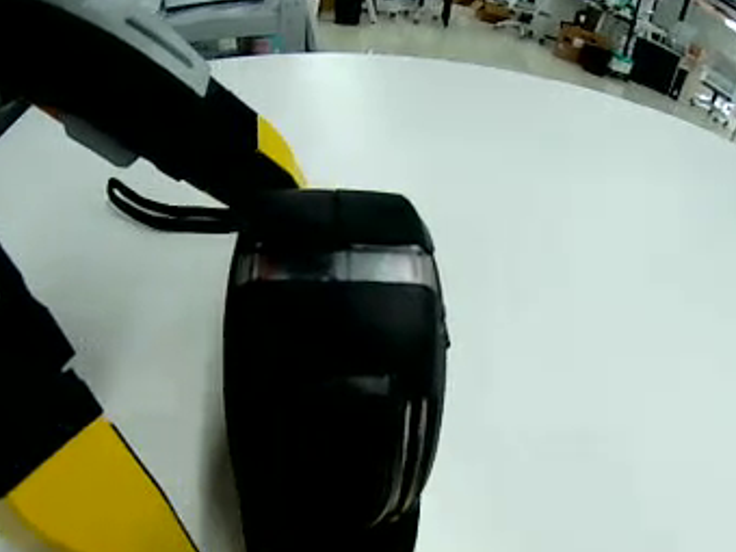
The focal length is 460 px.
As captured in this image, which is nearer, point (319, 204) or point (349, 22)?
point (319, 204)

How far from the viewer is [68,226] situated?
226mm

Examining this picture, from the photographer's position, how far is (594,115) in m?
0.443

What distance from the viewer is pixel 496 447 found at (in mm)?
151

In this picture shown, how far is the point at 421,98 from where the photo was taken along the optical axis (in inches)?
15.21

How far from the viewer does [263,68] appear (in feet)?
1.408

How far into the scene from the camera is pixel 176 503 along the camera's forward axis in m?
0.124

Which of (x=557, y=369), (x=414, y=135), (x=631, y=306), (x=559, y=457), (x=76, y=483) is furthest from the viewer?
(x=414, y=135)

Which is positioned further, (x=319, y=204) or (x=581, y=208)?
(x=581, y=208)

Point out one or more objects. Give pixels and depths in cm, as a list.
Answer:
- chunky black tape measure [330,390]: 7.6 cm

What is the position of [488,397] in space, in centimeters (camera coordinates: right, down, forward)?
(4.6, 4.5, 16.6)

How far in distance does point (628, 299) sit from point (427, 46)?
3623mm

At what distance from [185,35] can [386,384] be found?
98.7 cm

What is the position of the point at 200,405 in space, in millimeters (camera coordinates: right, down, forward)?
(-60, 45, 152)

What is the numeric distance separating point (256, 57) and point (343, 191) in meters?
0.443

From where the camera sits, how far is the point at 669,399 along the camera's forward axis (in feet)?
0.572

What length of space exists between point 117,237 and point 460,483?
204mm

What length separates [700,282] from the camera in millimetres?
247
